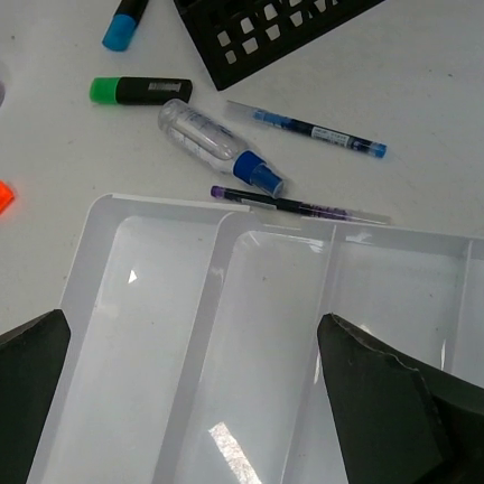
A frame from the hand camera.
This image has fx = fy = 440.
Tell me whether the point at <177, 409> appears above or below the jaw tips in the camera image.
Below

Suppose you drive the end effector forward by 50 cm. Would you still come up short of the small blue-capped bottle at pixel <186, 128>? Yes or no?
No

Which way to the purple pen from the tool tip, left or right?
right

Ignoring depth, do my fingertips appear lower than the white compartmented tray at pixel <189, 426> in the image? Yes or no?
No

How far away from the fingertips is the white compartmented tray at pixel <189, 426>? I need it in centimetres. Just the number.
19.3

